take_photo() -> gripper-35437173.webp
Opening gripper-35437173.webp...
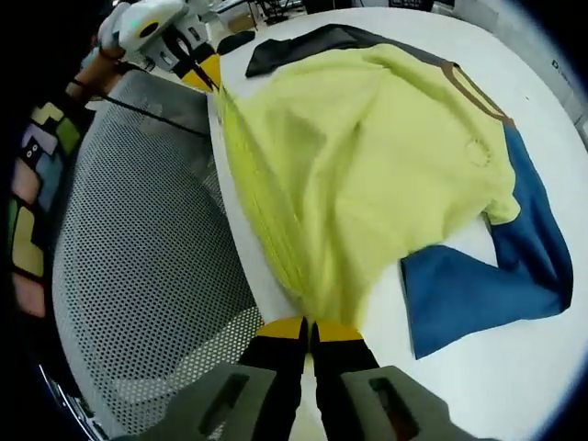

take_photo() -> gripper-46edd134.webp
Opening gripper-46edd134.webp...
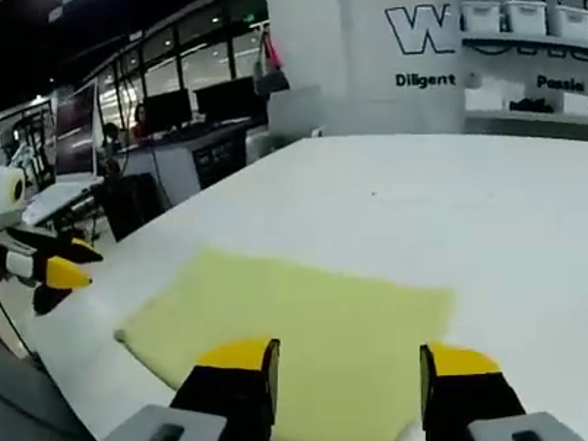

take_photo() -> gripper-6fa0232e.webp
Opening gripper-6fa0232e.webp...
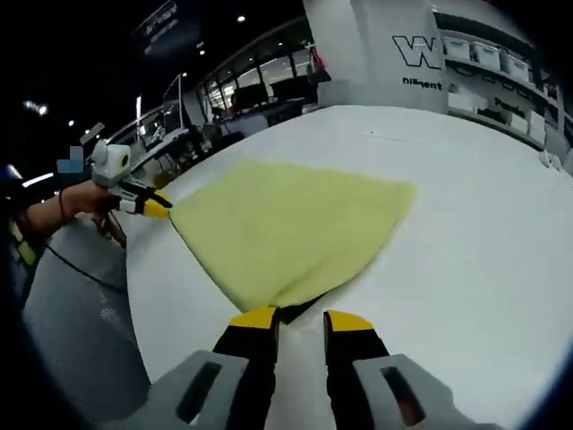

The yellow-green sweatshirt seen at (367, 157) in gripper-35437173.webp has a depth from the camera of 151 millimetres.
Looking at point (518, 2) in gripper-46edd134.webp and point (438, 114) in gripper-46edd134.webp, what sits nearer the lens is point (518, 2) in gripper-46edd134.webp.
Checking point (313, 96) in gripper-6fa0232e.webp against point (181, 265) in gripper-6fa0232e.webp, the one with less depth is point (181, 265) in gripper-6fa0232e.webp.
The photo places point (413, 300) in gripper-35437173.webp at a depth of 123 millimetres.
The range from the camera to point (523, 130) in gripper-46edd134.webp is 1940 millimetres.
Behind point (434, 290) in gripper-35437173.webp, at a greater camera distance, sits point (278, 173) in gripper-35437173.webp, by 39 millimetres.
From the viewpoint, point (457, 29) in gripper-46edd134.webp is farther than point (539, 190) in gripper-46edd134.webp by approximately 1062 millimetres.
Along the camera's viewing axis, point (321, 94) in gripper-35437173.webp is 175 millimetres out.
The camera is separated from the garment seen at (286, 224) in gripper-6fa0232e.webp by 203 millimetres.
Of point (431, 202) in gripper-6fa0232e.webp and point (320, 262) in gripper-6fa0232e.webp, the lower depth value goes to point (320, 262) in gripper-6fa0232e.webp.
